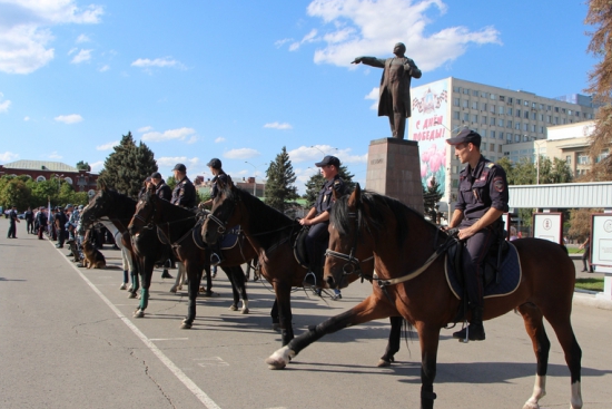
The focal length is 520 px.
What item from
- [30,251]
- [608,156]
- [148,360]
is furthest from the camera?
[30,251]

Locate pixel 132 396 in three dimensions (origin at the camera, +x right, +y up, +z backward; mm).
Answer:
(-1682, -1864, -5032)

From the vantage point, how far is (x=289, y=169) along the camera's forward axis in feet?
242

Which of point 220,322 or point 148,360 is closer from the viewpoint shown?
point 148,360

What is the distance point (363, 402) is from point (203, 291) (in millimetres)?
8369

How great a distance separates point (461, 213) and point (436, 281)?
44.0 inches

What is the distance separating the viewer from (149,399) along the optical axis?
195 inches

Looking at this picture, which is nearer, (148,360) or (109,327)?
(148,360)

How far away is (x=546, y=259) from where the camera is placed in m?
5.01

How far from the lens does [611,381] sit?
240 inches

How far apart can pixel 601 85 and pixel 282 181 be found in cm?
5722

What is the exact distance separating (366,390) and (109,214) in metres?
7.12

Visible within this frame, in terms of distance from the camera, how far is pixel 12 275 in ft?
48.9

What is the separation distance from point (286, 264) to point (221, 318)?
2966 mm

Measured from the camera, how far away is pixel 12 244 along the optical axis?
1143 inches

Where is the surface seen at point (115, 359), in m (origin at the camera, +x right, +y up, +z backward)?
(-2.34, -1.90, -6.37)

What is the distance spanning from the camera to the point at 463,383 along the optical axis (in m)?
5.81

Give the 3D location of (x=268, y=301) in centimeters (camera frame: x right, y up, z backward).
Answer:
(-87, -226, -1200)

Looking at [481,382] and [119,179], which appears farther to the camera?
[119,179]

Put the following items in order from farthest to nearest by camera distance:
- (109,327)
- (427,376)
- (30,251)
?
(30,251)
(109,327)
(427,376)

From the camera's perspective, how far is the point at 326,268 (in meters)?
4.46

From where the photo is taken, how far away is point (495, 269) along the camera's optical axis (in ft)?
15.5

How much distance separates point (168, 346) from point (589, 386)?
535 centimetres
